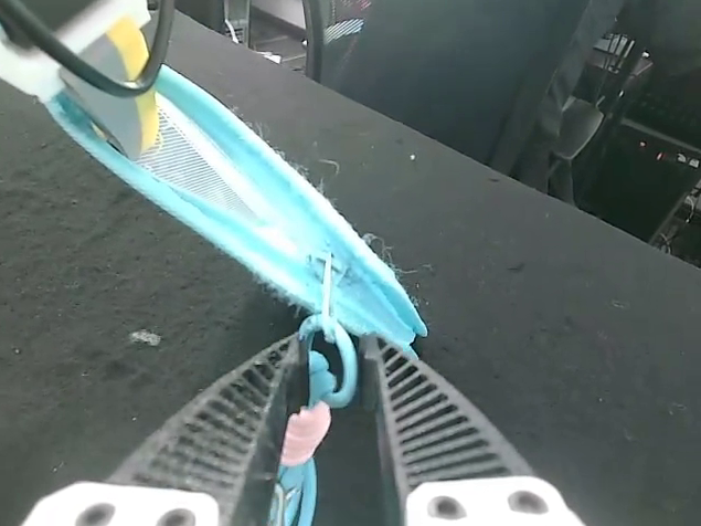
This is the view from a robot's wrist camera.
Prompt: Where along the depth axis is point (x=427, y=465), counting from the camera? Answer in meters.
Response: 0.087

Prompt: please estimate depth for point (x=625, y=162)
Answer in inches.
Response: 50.9

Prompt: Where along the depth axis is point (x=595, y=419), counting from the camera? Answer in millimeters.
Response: 279

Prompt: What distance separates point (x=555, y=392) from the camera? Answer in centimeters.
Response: 28.9

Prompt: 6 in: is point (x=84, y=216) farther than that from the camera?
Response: Yes.

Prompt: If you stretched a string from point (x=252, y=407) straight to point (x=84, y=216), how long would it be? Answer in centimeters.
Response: 29.4

